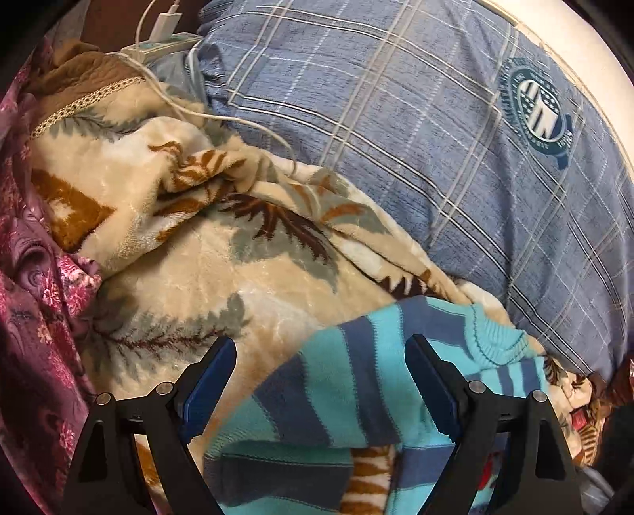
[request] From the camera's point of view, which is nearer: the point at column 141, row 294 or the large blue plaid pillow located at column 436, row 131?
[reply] Of the two, the point at column 141, row 294 and the large blue plaid pillow located at column 436, row 131, the one nearest the camera is the point at column 141, row 294.
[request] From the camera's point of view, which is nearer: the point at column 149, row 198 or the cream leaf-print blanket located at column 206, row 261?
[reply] Of the two, the point at column 149, row 198 and the cream leaf-print blanket located at column 206, row 261, the one nearest the camera is the point at column 149, row 198.
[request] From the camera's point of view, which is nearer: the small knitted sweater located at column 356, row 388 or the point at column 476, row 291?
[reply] Of the two, the small knitted sweater located at column 356, row 388 and the point at column 476, row 291, the one nearest the camera is the small knitted sweater located at column 356, row 388.
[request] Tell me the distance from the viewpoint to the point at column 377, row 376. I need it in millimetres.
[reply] Measured from the camera, the point at column 377, row 376 is 186 mm away.
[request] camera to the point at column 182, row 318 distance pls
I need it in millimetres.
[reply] The point at column 182, row 318 lies at roughly 171 mm from the camera.
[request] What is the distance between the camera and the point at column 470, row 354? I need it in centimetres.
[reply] The camera is separated from the point at column 470, row 354 by 25.3 cm.
